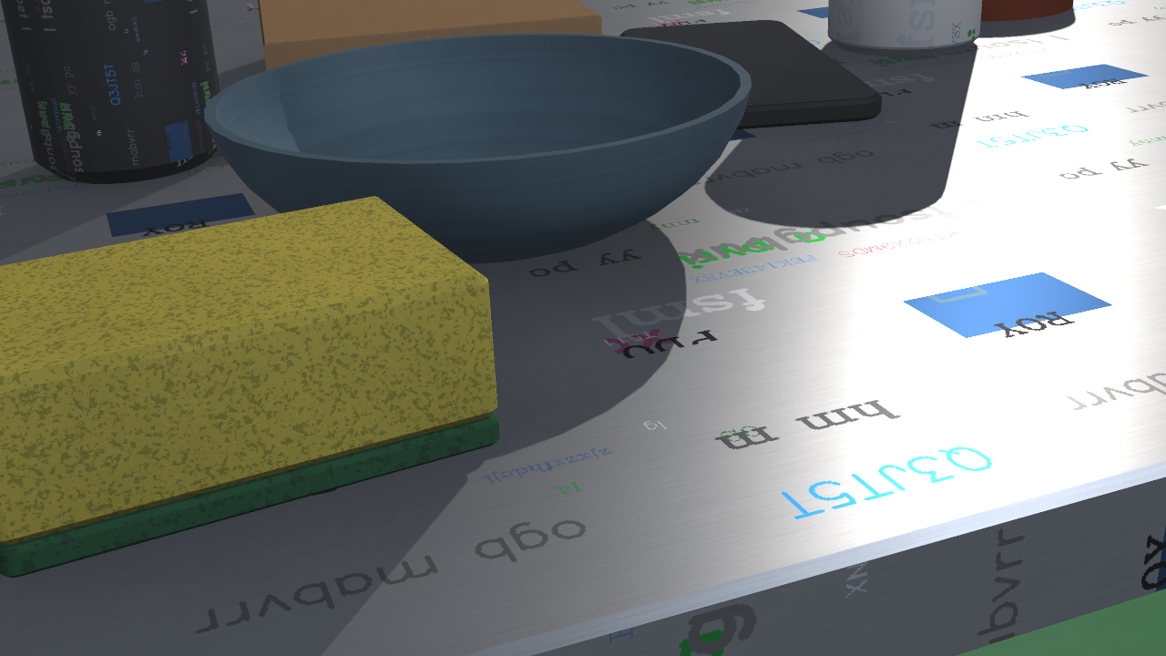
Operator: Is the spot at pixel (1014, 529) less than 10 centimetres away from where the picture was taken?
Robot: Nope
Operator: Is the bowl near (487, 119) less than 24 centimetres away from where the picture was taken?
Robot: Nope
Operator: Is the spot at pixel (110, 564) less than 60 centimetres away from where the picture was taken?
Robot: Yep
Operator: Is the spot at pixel (280, 169) less than 20 centimetres away from where the picture was taken?
Robot: Nope
